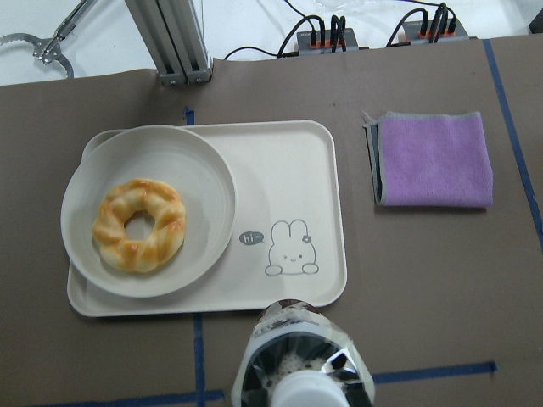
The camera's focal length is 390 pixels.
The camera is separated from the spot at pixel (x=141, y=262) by 16.5 inches.
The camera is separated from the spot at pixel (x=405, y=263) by 17.4 inches.
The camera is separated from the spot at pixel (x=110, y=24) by 26.9 inches.
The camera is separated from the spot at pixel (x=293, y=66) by 20.7 inches.
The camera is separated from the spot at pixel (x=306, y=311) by 8.8 inches.
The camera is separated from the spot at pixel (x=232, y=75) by 20.5 inches.
